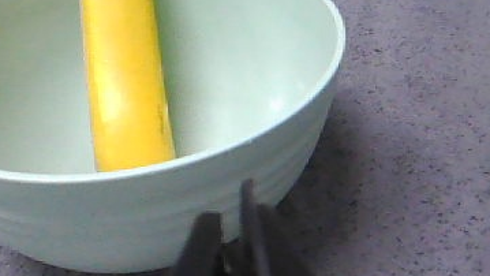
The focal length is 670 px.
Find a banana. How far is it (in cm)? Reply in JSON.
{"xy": [133, 134], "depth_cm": 31.9}
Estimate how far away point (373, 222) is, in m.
0.329
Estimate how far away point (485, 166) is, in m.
0.358
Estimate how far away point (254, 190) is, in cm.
25.6
